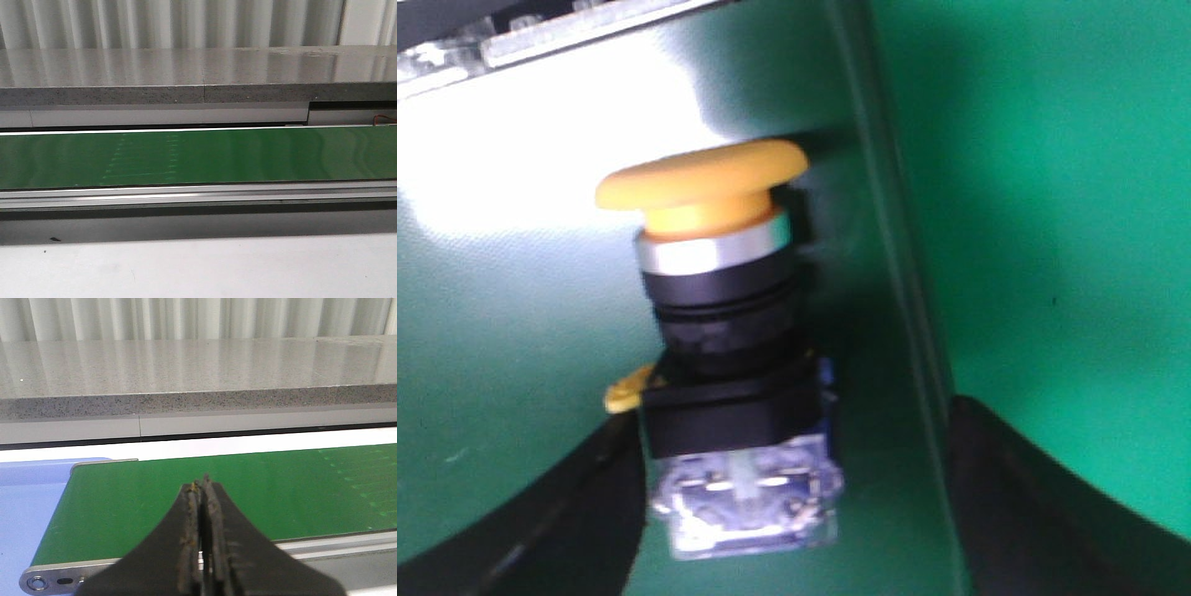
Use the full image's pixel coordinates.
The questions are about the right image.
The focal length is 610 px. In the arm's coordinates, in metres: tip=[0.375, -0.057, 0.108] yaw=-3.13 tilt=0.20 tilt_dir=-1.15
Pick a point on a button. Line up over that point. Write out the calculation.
Button: at (720, 361)
Spot straight below the gripper: (805, 449)
Gap right in the image ≈ -0.015 m
Gap up in the image ≈ 0.018 m
Image right, in the arm's axes = (cos(yaw), sin(yaw)) = (cos(-3.13), sin(-3.13)) = (-1.000, -0.012)
Image up, in the arm's axes = (-sin(yaw), cos(yaw)) = (0.012, -1.000)
Move = gap right × image right + gap up × image up = -0.015 × (-1.000, -0.012) + 0.018 × (0.012, -1.000) = (0.015, -0.018) m
Goal = tip + move = (0.375, -0.057) + (0.015, -0.018) = (0.390, -0.075) m
Length of the move = √(0.015² + (-0.018)²) = 0.023 m
Already lined up (within 0.02 m)? 0.023 ≥ 0.02, so no
